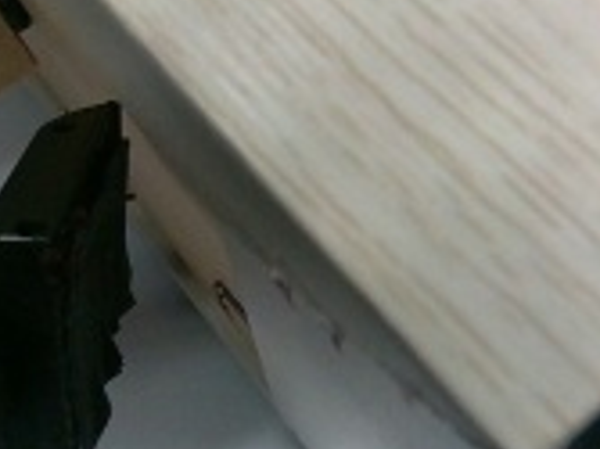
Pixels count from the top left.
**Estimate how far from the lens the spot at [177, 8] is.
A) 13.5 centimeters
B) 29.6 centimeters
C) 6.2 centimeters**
C) 6.2 centimeters

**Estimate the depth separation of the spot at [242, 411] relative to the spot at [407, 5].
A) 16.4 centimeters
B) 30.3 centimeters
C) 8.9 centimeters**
A) 16.4 centimeters

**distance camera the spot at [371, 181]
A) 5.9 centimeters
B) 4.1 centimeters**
A) 5.9 centimeters

